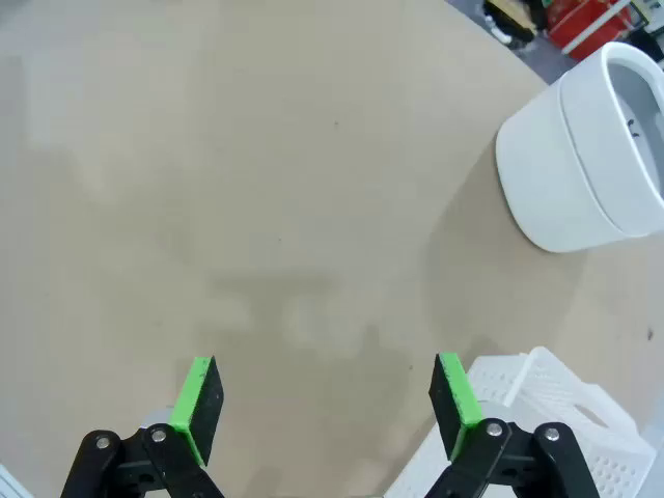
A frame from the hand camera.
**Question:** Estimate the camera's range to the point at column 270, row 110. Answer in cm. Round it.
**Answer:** 26

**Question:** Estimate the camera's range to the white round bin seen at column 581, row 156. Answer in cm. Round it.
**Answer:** 19

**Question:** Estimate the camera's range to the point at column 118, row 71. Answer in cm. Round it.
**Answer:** 24

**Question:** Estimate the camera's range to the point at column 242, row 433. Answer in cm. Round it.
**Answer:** 23

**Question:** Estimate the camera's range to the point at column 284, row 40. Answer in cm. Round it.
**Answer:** 27

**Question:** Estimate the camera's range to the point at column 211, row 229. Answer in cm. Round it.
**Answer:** 24

